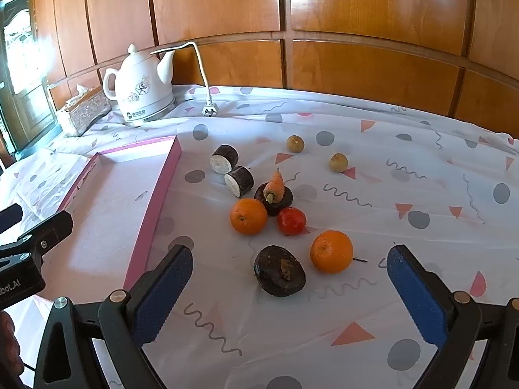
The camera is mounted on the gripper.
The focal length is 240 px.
### Which side of the small brown fruit at column 338, row 163, right or left from the camera's view, is nearer to the white floral kettle for a hand to reach in?
left

### Which way should the wrist shift in the image, left or right, to go from hovering above the white floral kettle to hovering above the carrot?
right

### To hold on to the small brown fruit at column 338, row 163 with a single half-width crop, which side should I cut away, left or right?
left

### Towing the small orange at column 331, row 252 and the white floral kettle away from the lens together, is the small orange at column 331, row 252 the trailing one?
yes

